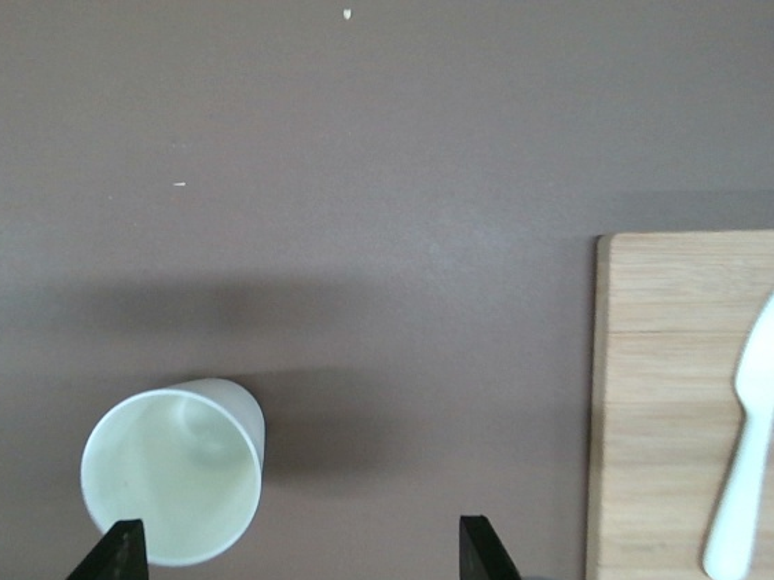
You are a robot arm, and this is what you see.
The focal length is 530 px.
> Where does the cup at (167,432) sit, left or right, with respect to the gripper?
That's left.
> How far away along the pointing direction is the cup at (167,432) from the gripper fingertips? Answer in inches.
5 inches from the fingertips.
